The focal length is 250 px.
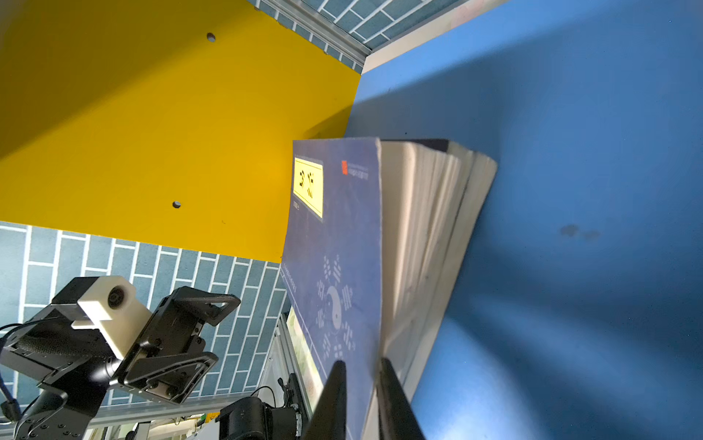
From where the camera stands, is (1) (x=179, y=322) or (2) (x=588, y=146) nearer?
(2) (x=588, y=146)

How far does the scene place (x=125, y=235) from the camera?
7.97 inches

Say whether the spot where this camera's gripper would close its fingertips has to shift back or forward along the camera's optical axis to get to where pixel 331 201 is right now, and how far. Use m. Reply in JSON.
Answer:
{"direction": "forward", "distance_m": 0.047}

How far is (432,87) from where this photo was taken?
148 mm

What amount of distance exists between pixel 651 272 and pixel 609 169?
0.096ft

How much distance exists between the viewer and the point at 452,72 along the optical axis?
136 mm

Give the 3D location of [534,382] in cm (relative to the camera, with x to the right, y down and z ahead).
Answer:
(5.9, 4.8, 8.3)

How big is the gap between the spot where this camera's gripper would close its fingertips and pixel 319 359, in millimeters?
65

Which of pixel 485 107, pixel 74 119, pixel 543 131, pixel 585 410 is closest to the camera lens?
pixel 585 410

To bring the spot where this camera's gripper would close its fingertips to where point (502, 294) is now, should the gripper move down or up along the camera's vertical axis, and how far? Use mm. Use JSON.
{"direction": "up", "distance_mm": 27}

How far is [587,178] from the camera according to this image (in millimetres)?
79

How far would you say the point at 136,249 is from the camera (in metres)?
0.56

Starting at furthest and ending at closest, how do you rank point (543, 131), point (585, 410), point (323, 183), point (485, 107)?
point (323, 183) → point (485, 107) → point (543, 131) → point (585, 410)

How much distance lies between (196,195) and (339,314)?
0.561 ft

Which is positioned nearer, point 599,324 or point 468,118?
point 599,324

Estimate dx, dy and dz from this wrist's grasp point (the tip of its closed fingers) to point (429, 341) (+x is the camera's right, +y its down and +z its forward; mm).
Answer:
(34, -2, 20)

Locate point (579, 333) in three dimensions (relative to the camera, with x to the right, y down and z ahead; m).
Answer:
(0.067, 0.029, 0.075)

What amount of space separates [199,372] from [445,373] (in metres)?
0.25

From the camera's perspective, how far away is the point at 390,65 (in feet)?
0.66

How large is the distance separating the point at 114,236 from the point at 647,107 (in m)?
0.31

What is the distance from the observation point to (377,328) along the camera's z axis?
0.10m

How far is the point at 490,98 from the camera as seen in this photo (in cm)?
11.3

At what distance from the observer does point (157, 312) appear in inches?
11.24

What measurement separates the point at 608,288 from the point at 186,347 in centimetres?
36.9

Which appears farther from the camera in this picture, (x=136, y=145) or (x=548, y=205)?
(x=136, y=145)

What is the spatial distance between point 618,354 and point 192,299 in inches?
13.57

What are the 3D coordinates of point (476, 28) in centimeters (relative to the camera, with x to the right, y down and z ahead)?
(6.1, -9.7, 12.8)
